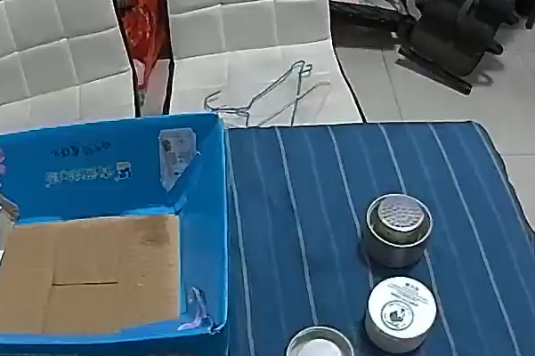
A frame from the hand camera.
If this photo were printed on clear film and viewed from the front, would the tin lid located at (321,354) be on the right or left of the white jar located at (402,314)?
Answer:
left
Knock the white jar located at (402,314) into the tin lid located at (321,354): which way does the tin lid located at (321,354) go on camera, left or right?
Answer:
left
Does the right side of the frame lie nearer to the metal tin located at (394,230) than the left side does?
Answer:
yes
